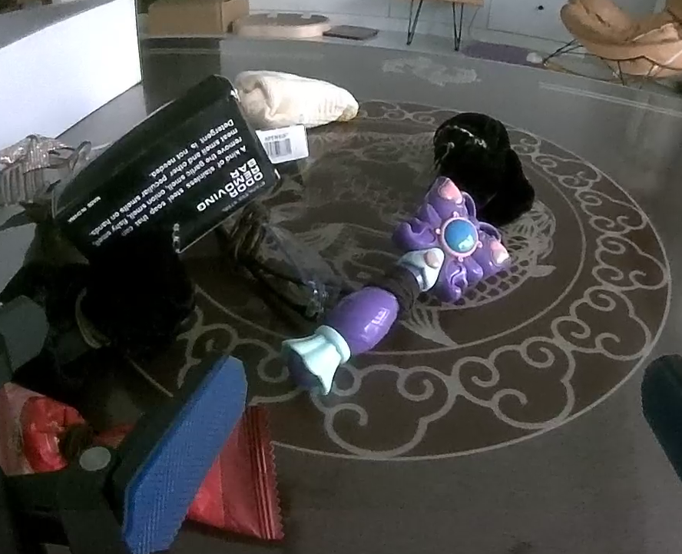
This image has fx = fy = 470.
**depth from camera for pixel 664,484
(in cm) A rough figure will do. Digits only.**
14

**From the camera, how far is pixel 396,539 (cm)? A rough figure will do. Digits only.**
14

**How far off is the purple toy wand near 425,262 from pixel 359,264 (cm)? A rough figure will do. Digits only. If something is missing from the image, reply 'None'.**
5

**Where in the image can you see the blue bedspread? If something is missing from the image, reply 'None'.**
None

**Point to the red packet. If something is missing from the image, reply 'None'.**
236,485

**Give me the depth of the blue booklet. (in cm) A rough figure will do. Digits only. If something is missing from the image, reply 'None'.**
None

